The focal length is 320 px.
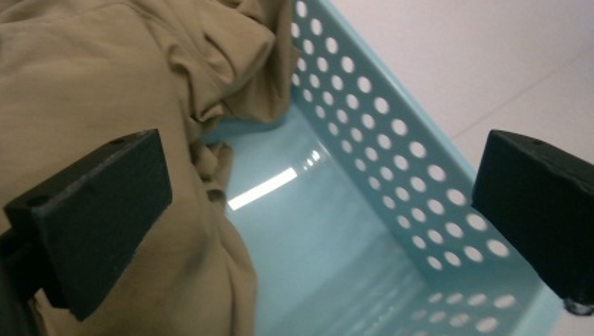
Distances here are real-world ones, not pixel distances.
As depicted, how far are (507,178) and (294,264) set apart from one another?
0.139 metres

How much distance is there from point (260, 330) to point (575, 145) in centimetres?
32.7

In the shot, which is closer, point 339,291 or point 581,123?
point 339,291

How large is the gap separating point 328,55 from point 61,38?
128 mm

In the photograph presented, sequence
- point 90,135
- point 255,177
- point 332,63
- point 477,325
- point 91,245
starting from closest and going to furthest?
point 91,245 < point 90,135 < point 477,325 < point 332,63 < point 255,177

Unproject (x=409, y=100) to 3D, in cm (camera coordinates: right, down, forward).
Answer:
(5.6, -3.3, 15.6)

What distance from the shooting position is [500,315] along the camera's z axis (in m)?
0.134

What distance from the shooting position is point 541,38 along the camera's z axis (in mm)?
351

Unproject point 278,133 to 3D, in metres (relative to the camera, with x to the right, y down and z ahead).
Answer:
(-0.013, -0.024, 0.226)

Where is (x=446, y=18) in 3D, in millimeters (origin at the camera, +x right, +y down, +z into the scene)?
(159, -159, 331)

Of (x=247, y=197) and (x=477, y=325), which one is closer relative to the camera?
(x=477, y=325)

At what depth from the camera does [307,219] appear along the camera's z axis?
206 millimetres

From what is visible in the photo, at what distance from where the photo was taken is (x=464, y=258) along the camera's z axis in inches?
6.64

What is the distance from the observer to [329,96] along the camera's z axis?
0.659 feet

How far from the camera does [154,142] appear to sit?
7.9 centimetres

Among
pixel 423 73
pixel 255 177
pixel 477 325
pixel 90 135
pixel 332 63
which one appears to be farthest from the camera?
pixel 423 73

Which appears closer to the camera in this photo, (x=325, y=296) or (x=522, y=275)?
(x=522, y=275)

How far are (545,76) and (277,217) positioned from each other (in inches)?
12.82

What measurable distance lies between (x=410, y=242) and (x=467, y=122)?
0.138 m

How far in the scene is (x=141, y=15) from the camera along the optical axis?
0.445ft

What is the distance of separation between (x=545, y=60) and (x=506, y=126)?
12.5cm

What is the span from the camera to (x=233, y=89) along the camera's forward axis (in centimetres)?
17.1

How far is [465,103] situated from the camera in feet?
0.931
